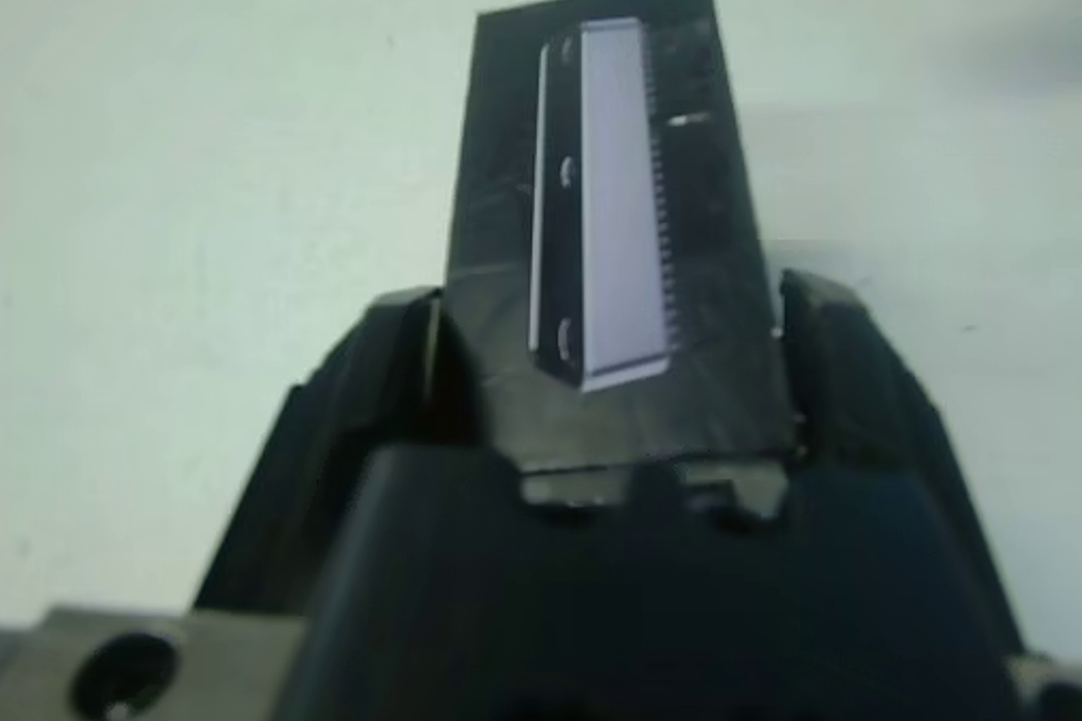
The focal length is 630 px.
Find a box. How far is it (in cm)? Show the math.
Position in the image: (610, 311)
Edges: (448, 271), (751, 212)
Size in pixels = sqrt((751 - 448)**2 + (271 - 212)**2) = 309 px
Physical size ~ 5.5 cm
Depth = focal length * physical size / size in pixels = 630 * 5.5 / 309 = 11.2 cm
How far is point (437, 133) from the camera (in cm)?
19.7
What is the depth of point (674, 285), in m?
0.104
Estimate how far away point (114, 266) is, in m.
0.191
